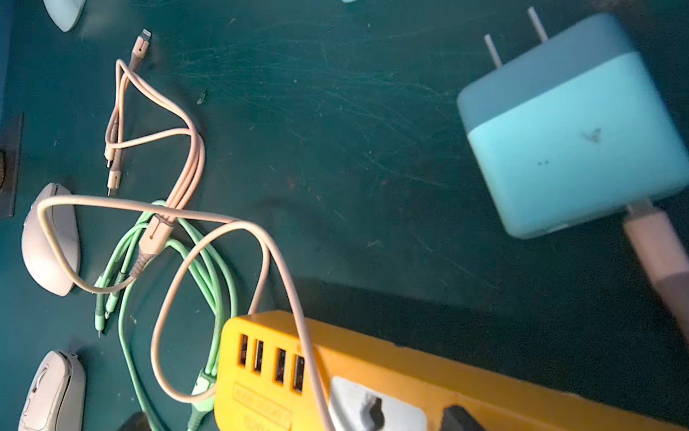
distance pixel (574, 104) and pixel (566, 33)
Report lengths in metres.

0.020

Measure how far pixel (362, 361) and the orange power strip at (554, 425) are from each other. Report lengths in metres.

0.053

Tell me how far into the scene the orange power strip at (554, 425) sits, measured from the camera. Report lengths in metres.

0.098

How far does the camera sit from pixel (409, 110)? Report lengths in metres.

0.163

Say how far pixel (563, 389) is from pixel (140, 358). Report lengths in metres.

0.256

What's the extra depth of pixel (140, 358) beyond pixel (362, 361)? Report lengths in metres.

0.123

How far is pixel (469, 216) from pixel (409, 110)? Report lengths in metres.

0.049

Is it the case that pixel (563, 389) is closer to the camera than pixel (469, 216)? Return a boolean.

true

